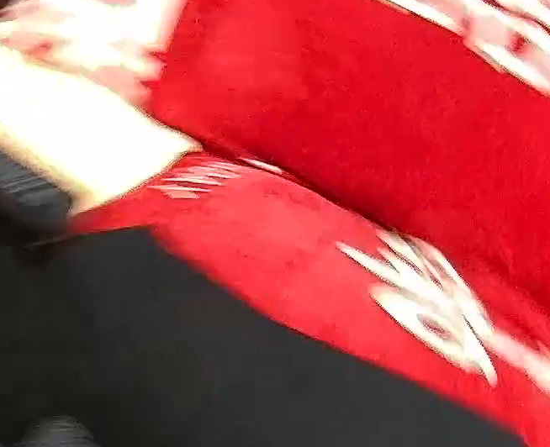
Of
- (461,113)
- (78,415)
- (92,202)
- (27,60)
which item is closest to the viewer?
(78,415)

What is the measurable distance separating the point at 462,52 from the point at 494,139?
3.67 inches

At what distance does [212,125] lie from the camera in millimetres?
584

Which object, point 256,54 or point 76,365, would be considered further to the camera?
point 256,54

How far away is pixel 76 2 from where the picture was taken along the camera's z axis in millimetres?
584

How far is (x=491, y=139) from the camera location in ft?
1.631

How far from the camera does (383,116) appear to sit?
0.526 m

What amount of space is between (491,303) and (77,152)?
43.2 centimetres

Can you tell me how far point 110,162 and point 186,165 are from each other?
0.288 feet

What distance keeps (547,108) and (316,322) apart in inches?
13.54

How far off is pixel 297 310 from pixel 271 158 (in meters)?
0.256

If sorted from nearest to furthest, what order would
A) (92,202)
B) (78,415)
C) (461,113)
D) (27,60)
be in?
(78,415)
(92,202)
(461,113)
(27,60)

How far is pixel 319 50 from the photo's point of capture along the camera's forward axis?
1.748 feet

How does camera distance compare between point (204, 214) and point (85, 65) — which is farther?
point (85, 65)

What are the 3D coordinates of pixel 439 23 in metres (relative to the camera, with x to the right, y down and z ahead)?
(0.173, -0.214, 0.496)

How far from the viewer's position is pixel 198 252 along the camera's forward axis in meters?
0.375

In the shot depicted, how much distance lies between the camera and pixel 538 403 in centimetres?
39.1

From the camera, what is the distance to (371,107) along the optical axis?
0.528 m

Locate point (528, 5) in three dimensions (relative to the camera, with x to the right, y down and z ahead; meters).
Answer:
(0.269, -0.244, 0.469)

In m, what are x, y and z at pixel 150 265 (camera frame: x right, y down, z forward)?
(-0.074, 0.024, 0.301)

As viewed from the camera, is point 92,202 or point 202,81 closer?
point 92,202

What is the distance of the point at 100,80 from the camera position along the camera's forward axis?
2.010 ft

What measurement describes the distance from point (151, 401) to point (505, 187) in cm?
42.4
